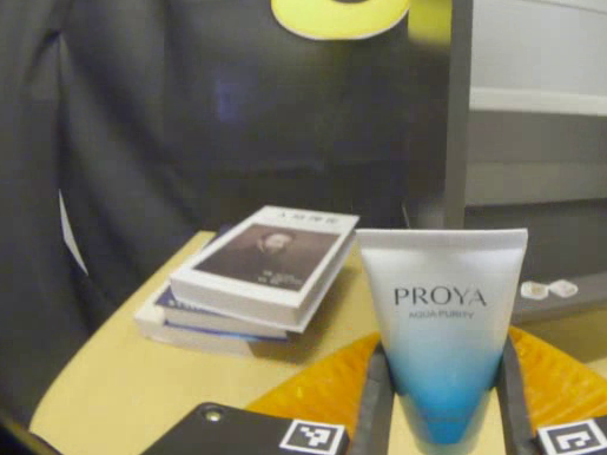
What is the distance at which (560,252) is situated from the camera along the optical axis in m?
0.12

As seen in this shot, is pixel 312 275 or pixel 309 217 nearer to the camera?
pixel 312 275

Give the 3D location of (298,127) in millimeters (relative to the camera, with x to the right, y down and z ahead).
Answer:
(-5, -78, 258)

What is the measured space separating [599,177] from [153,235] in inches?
13.24

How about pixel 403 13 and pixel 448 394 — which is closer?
pixel 448 394

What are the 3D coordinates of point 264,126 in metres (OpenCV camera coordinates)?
(-0.031, -0.079, 0.262)

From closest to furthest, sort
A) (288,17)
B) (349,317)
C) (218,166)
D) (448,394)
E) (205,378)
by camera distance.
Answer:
1. (448,394)
2. (205,378)
3. (349,317)
4. (288,17)
5. (218,166)

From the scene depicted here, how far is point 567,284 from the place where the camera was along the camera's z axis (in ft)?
0.34

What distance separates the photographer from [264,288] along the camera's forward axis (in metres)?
0.14

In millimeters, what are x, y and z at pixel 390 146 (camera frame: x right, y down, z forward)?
(60, -64, 253)

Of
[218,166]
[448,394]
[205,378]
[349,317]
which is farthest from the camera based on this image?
[218,166]

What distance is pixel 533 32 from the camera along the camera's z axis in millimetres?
145

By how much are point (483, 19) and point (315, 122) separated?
0.455 feet

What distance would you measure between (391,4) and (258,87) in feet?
0.38

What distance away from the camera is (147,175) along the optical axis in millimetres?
292

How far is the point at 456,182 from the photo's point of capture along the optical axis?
85 millimetres

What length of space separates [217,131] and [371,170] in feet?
0.39

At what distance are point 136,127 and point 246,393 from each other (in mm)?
236

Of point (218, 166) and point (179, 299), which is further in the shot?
point (218, 166)

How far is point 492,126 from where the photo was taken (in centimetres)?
16.5

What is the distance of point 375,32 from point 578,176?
0.17 meters

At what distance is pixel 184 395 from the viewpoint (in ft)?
0.46

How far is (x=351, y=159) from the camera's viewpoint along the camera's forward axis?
0.860ft
